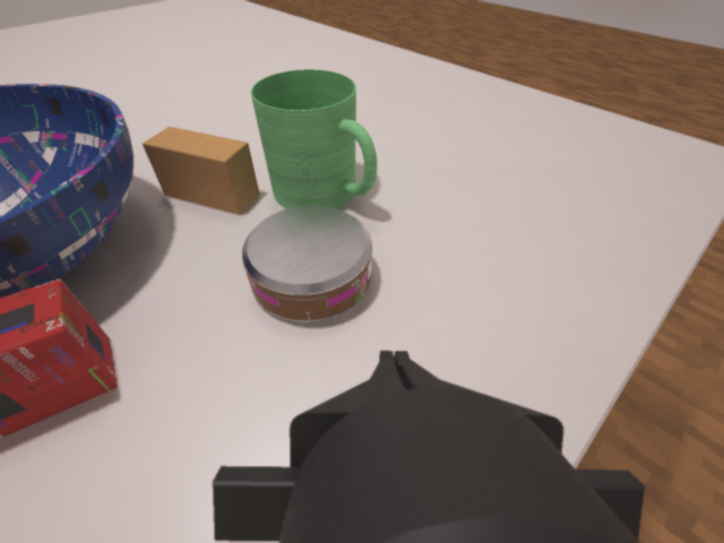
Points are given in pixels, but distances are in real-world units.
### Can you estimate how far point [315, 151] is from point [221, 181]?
3.2 inches

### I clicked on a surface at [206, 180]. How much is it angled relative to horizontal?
90 deg

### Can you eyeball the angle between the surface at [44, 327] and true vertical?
90 deg

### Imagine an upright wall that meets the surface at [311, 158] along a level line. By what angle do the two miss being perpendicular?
89 deg

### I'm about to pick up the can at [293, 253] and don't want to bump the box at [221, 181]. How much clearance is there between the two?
2.2 inches

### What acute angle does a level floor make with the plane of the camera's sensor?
44 deg

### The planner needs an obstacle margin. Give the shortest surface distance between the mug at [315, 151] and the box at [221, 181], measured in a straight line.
0.4 inches

